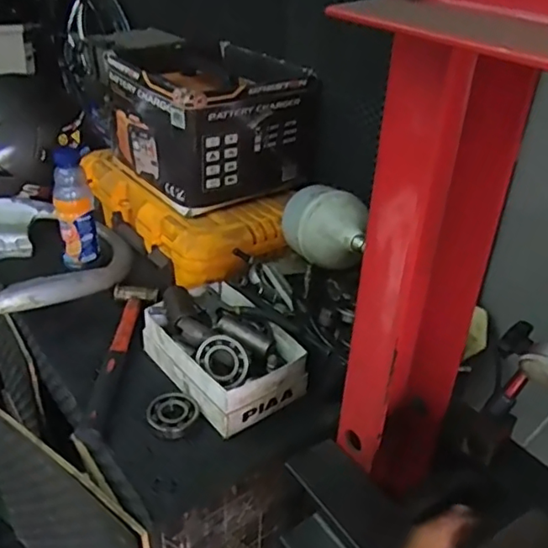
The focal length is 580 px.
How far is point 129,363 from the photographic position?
0.828m

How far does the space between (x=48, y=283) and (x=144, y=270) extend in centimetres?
21.8

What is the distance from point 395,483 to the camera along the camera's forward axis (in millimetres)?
636

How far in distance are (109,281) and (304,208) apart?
0.347 meters

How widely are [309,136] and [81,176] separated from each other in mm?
398

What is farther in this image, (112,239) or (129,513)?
(112,239)

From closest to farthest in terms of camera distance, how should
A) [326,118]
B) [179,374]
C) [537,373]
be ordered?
[537,373]
[179,374]
[326,118]

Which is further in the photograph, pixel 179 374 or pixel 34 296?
pixel 34 296

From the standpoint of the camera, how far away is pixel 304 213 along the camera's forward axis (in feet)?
2.896

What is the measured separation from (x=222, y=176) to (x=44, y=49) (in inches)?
42.46

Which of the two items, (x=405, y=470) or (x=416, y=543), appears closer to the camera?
(x=416, y=543)

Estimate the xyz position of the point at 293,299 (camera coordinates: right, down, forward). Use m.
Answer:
(0.030, 0.039, 0.881)

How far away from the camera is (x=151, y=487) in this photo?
2.197 feet

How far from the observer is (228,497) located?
2.287 ft

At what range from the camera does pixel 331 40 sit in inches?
37.64

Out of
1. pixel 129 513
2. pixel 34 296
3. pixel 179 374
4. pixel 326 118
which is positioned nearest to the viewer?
pixel 129 513

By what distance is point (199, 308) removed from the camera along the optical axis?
85.0 centimetres

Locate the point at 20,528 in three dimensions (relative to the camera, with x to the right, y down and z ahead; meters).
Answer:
(-0.426, 0.427, 0.982)

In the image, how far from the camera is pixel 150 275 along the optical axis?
107.6 cm

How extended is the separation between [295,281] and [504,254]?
313 mm

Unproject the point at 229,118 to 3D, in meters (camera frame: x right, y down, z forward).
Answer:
(-0.069, -0.243, 0.911)

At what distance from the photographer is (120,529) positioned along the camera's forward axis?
68.2cm

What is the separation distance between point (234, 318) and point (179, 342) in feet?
0.268
